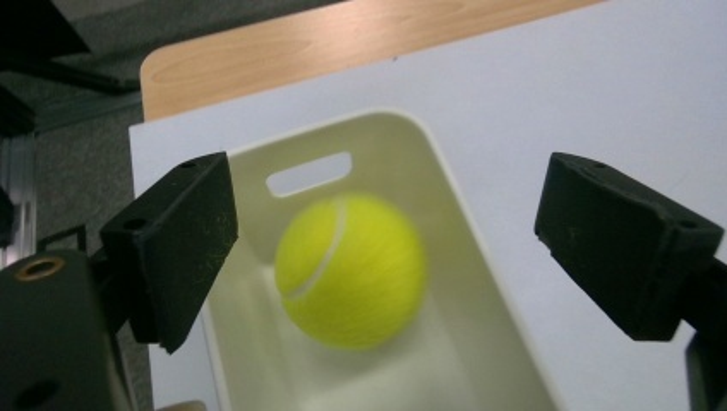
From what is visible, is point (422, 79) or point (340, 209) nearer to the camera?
point (340, 209)

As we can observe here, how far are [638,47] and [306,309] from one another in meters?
0.321

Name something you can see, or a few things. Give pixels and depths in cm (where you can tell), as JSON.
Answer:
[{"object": "bin", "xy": [479, 341]}, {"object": "tennis ball", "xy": [348, 271], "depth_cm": 15.5}]

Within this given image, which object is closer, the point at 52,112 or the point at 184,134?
the point at 184,134

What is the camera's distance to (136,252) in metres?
0.064

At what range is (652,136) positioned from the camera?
0.255 metres

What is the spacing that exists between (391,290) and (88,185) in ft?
3.987

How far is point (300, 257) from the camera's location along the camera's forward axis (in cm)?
15.8

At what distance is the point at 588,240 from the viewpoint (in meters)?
0.080

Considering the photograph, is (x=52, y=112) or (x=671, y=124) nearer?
(x=671, y=124)

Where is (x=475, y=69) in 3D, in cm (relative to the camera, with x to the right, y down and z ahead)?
(8.6, -10.5, 28.4)

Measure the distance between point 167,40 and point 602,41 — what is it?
1.401 metres

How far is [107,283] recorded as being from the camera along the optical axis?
0.208ft

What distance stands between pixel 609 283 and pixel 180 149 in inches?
10.45

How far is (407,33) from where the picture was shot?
0.331m

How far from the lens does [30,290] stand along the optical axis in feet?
0.189

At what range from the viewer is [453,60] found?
0.946 ft

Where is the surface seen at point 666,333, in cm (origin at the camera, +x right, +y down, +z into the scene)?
(5.7, 2.4, 7.0)
